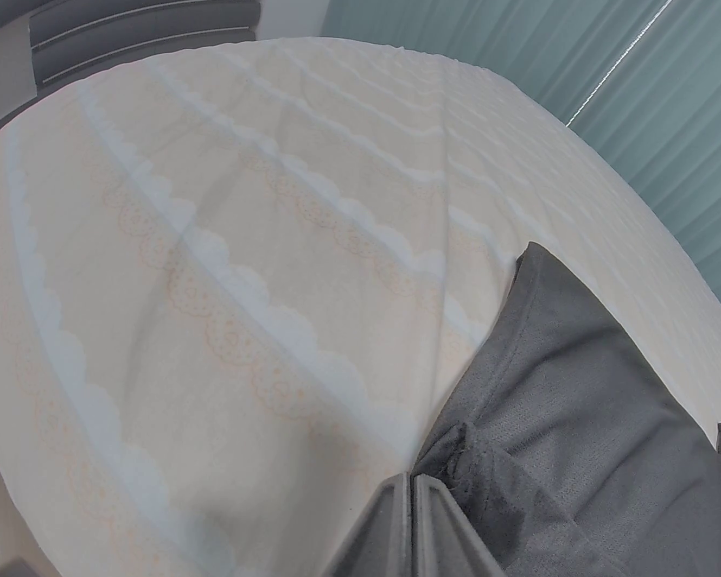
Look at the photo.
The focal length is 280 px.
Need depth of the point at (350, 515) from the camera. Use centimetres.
I'd say 7.9 centimetres.

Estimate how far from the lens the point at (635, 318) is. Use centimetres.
I'd estimate 21.3 centimetres.

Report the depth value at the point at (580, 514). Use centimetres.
About 8.2 centimetres from the camera.

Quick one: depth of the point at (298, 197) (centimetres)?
Its depth is about 16.3 centimetres.

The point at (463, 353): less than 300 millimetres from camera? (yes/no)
Yes.

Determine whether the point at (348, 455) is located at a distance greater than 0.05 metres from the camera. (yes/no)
Yes.

